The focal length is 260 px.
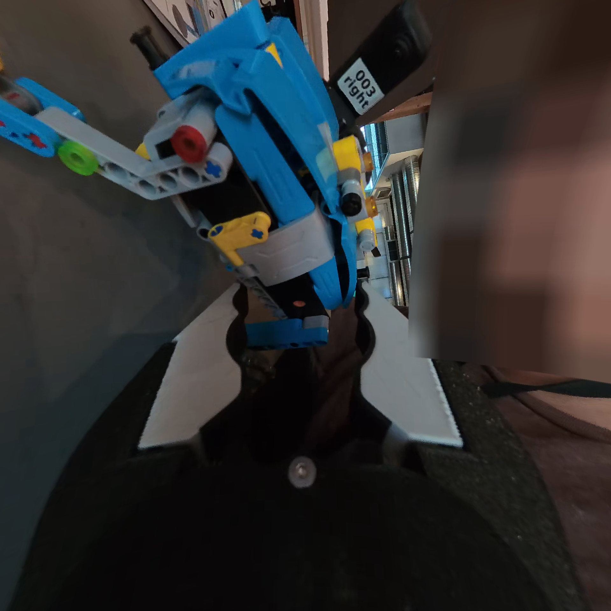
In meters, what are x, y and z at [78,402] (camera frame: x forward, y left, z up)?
(0.086, 0.076, -0.033)

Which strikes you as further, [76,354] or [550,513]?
[76,354]

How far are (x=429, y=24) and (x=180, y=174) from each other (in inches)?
25.62

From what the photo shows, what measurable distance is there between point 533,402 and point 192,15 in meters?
0.481

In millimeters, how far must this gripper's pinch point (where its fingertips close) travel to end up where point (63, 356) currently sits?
109

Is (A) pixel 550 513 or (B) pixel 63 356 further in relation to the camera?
(B) pixel 63 356

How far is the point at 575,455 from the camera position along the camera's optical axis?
0.804ft

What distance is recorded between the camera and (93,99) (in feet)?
0.362

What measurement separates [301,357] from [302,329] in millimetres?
297

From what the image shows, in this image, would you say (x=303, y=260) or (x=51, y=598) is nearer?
(x=51, y=598)

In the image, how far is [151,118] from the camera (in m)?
0.149

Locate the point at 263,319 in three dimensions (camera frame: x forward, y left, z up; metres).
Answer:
(0.296, 0.049, -0.016)

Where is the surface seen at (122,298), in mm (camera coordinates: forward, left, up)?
(111, 79, 3)

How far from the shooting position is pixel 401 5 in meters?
0.195

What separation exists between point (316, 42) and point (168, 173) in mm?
490

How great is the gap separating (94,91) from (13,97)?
0.050 meters

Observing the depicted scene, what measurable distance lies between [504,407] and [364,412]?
309mm

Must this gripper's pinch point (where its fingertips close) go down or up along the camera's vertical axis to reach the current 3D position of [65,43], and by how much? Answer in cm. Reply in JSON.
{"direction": "up", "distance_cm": 8.9}

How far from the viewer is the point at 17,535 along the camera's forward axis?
6.6 cm

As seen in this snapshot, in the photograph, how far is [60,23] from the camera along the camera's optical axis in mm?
100

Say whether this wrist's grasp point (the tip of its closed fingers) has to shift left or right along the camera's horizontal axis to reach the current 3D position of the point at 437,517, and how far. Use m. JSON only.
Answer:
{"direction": "right", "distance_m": 0.023}

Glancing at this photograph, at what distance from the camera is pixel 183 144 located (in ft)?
0.216

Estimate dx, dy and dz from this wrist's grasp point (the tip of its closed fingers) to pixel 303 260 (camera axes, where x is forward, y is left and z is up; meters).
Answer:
(-0.052, 0.001, 0.003)

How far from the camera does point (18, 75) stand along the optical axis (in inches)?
3.25

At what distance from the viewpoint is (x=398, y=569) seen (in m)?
0.040

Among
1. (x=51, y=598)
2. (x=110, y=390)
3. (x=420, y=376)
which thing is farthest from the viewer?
(x=110, y=390)

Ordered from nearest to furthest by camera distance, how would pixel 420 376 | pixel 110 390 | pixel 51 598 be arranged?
pixel 51 598
pixel 420 376
pixel 110 390
